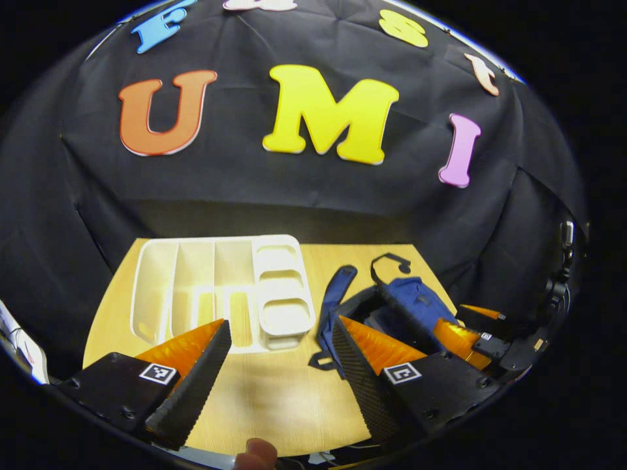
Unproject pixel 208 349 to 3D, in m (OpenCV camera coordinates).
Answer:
(-0.058, 0.076, 0.091)

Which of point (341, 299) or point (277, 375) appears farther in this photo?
point (341, 299)

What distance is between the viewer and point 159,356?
2.65 inches

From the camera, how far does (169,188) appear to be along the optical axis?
0.483 metres

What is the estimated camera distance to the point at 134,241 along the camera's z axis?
0.592m

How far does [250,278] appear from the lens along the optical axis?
48.9 cm

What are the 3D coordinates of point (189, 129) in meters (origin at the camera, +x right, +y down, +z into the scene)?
(-0.301, -0.309, 0.390)

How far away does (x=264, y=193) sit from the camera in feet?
1.811

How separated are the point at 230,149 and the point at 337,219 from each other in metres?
0.388

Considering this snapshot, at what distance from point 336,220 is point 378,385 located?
595 millimetres

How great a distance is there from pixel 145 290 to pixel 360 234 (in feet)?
2.145

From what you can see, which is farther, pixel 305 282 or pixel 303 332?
pixel 305 282

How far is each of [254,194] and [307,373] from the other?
0.529 m

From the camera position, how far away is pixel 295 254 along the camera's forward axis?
407mm

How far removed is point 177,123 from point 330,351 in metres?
0.726

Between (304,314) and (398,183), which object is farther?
(398,183)

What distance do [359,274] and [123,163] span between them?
2.734 feet

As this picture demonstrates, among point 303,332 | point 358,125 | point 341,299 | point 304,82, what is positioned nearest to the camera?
point 303,332

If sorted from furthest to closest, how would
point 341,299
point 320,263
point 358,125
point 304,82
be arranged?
point 320,263 → point 341,299 → point 358,125 → point 304,82

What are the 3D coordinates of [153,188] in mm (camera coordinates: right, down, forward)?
(-470, -162, 470)

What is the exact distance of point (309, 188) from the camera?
1.839ft

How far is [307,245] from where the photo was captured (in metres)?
0.704

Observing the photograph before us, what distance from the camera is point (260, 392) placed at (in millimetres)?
288
